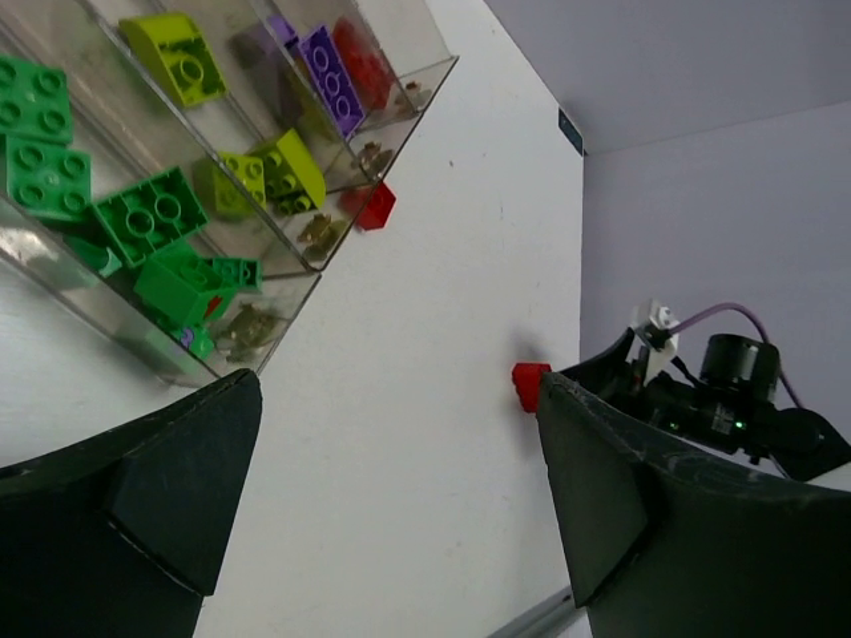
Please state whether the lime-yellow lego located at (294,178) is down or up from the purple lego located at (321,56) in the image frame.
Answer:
down
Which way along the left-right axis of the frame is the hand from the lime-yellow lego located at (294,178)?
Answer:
right
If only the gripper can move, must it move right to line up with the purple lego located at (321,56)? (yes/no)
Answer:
No
